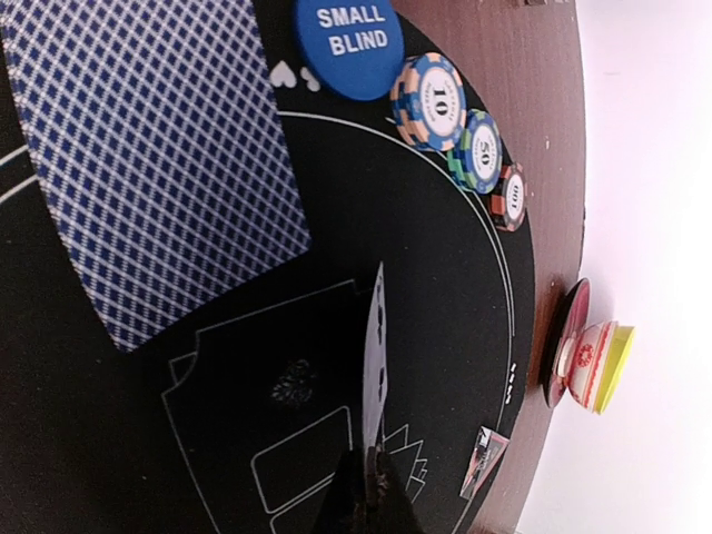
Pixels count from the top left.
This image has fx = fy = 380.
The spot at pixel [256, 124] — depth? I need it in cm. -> 9.2 centimetres.
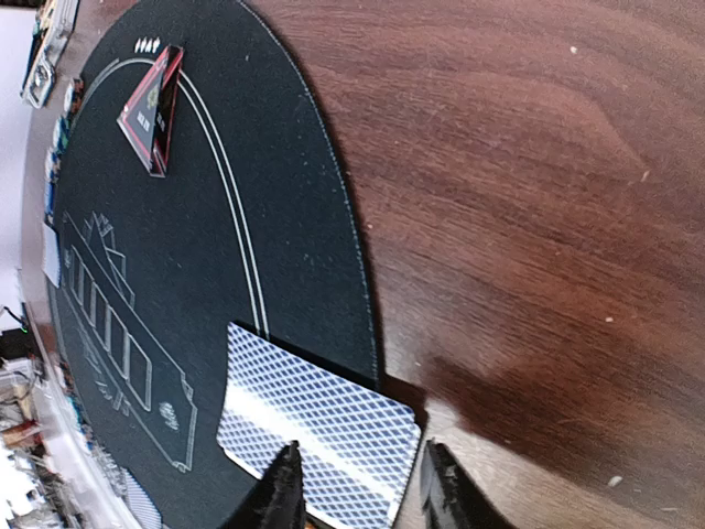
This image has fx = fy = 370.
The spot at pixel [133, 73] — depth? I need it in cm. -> 19.4 centimetres.
